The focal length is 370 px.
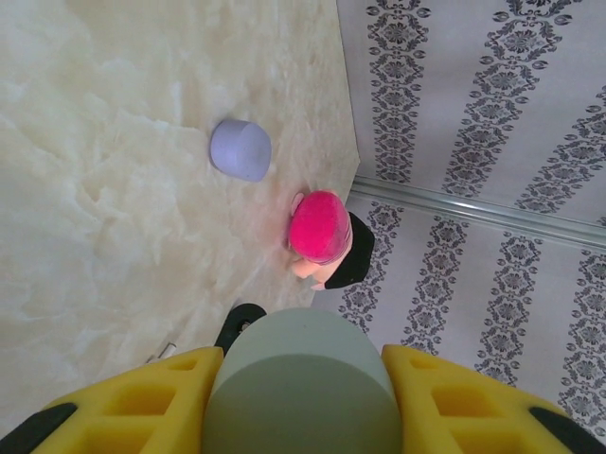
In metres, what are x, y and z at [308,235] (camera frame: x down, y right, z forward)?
(0.006, 0.013, 0.436)

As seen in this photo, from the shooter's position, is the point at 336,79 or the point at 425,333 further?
the point at 425,333

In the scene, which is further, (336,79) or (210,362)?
(336,79)

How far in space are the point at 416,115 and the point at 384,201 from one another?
0.269 m

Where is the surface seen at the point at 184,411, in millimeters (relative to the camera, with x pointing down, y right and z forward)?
(30, -19, 61)

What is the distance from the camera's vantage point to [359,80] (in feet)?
1.754

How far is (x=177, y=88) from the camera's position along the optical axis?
22.1cm

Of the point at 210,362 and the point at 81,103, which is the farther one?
the point at 81,103

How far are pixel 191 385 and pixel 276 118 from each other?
31.5cm

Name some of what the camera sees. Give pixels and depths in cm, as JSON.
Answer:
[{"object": "pink-and-black doll", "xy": [327, 237], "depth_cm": 43.4}, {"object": "pale mint-green case", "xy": [298, 388], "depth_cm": 6.8}, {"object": "lilac case", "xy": [241, 150], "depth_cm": 26.1}]

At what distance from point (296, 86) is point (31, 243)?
0.954 ft

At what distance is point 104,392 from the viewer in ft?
0.215

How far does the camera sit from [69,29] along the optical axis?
6.05 inches

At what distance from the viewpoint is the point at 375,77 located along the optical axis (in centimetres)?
51.9

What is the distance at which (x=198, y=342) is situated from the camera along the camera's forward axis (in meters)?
0.323

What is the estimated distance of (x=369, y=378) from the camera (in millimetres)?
68

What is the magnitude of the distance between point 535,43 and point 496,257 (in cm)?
43.8

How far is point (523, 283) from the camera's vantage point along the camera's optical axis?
69.7 cm
